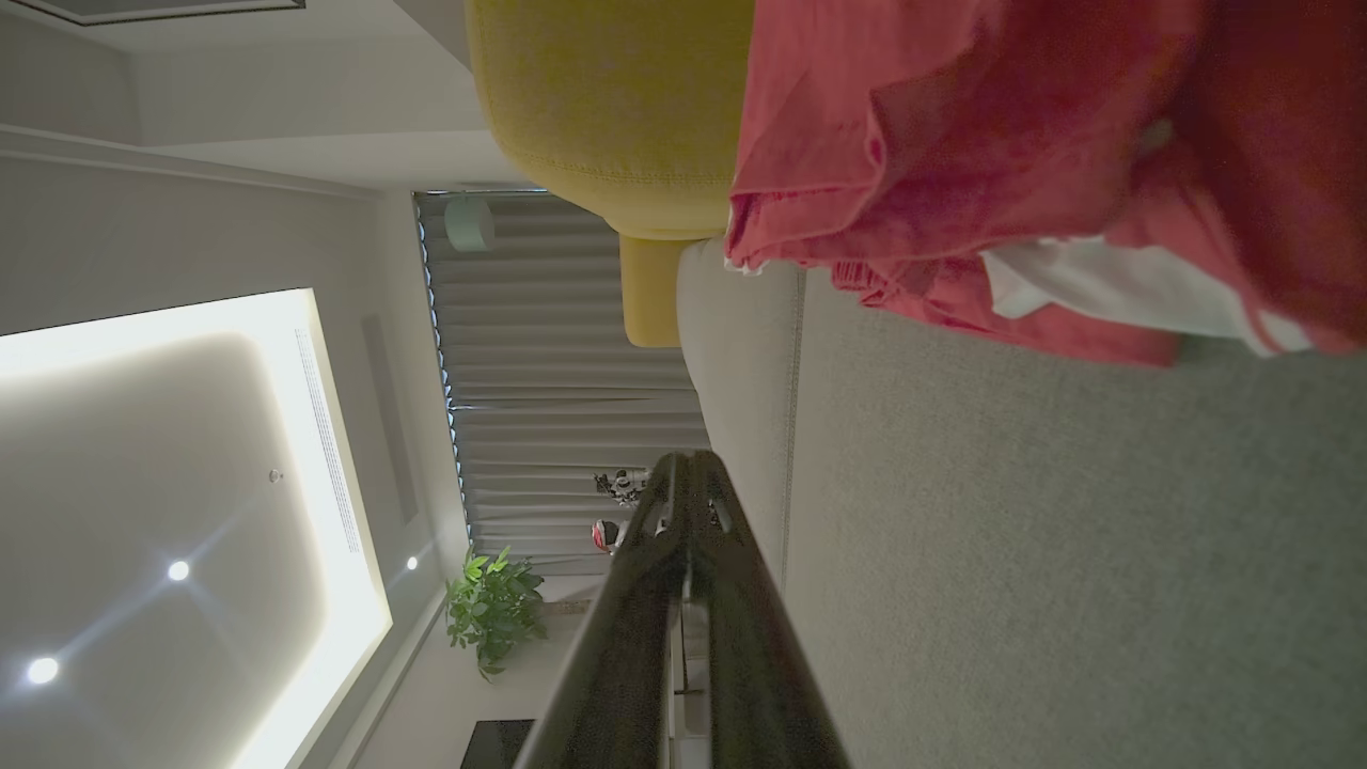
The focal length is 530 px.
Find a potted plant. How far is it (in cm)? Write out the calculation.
Pixel: (493, 609)
Endpoints: (454, 645), (532, 568)
Apparent size = sqrt((532 - 454)^2 + (645 - 568)^2) = 110 px
Physical size ≈ 70.8 cm
Distance = focal length * physical size / apparent size = 530 * 70.8 / 110 = 341.1 cm
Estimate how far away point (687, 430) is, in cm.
407.7
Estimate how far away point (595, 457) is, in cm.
412.4
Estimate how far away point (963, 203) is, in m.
0.112
